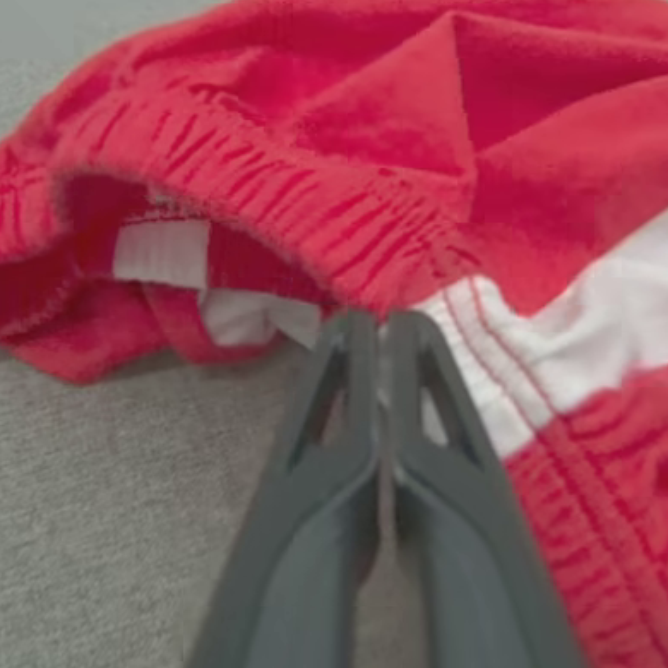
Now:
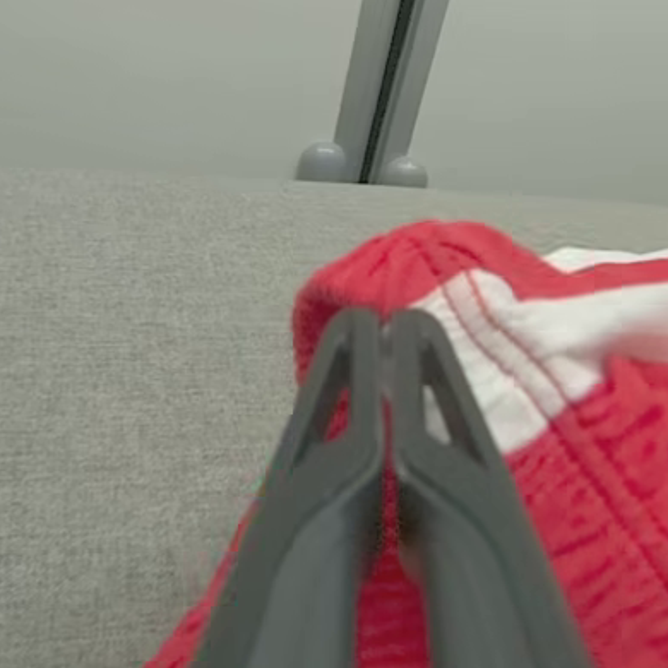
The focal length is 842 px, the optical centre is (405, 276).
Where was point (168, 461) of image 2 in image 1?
hidden
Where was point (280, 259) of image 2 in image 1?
hidden
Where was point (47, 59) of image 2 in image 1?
out of view
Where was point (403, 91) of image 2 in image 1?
out of view
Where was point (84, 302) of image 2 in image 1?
out of view
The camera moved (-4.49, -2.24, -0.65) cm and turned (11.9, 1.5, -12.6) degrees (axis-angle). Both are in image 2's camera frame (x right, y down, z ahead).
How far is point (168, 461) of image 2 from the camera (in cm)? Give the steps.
In image 1: hidden, so can't triangulate
Estimated depth ≈ 20.8 cm
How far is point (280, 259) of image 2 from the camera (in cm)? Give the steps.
In image 1: hidden, so can't triangulate
Estimated depth ≈ 30.4 cm
